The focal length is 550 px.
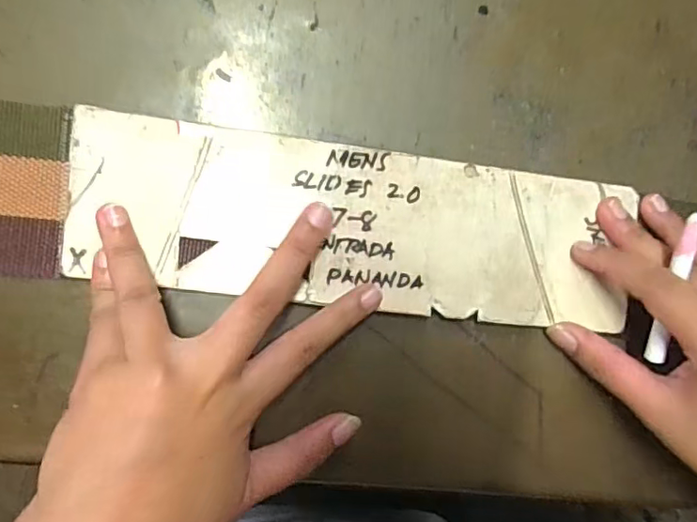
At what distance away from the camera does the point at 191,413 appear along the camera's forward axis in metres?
0.207

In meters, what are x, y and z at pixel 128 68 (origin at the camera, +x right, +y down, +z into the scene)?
(-0.098, -0.086, 0.247)

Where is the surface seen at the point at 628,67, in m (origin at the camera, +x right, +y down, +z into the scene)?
(0.146, -0.101, 0.287)

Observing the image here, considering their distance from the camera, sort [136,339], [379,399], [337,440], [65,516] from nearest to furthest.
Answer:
[65,516] < [136,339] < [337,440] < [379,399]

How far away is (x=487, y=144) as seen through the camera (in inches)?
10.86

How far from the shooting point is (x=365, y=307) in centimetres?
25.4

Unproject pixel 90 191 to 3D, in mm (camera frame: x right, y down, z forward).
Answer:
(-114, -31, 244)

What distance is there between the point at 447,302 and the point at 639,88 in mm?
152

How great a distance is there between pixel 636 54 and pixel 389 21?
0.132 m

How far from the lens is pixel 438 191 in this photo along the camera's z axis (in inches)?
10.47

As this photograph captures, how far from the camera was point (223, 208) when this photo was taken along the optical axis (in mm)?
253

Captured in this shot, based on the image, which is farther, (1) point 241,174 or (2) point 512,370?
(2) point 512,370

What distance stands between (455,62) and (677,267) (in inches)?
5.54

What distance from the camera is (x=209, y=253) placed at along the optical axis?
0.831ft

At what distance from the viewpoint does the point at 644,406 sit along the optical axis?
258 mm

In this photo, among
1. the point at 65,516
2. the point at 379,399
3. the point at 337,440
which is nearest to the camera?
the point at 65,516

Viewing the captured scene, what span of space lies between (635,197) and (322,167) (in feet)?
0.531

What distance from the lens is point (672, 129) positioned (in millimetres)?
291

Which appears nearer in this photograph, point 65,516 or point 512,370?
point 65,516

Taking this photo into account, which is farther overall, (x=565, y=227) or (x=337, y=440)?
(x=565, y=227)

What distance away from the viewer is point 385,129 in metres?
0.268

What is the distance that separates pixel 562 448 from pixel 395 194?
0.157 metres

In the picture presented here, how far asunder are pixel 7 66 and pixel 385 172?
17.3cm
